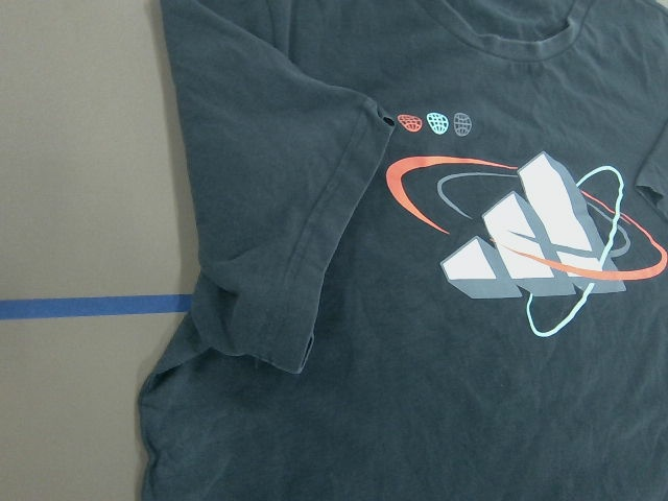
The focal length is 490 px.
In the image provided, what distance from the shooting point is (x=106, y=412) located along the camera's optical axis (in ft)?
0.835

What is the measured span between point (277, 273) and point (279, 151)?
0.258ft

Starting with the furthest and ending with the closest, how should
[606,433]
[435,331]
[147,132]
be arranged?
[606,433], [435,331], [147,132]

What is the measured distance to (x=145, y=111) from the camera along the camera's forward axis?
289 mm

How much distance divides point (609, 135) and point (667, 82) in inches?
4.11

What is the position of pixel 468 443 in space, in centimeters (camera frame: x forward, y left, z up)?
(31.6, -8.7, -12.4)

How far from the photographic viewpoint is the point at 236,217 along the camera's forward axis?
282 mm

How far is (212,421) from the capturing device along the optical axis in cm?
26.8

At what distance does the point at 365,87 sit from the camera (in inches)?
13.32

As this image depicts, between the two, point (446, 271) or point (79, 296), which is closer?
point (79, 296)

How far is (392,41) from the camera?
1.154ft

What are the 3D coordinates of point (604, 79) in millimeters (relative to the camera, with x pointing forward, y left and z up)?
(424, -237, 152)

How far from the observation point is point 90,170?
0.272 meters

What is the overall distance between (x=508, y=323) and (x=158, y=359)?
0.774 feet

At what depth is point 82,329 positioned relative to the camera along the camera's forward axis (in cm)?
25.7

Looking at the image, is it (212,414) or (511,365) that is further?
(511,365)

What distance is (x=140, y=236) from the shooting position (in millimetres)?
276

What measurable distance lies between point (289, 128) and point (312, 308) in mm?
115

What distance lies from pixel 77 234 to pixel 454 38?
0.297m

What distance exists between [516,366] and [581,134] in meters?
0.205

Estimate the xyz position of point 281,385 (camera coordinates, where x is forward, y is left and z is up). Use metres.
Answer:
(0.283, 0.031, -0.077)

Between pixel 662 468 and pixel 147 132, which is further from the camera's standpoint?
pixel 662 468

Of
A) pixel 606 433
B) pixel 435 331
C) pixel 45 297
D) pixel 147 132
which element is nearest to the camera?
pixel 45 297
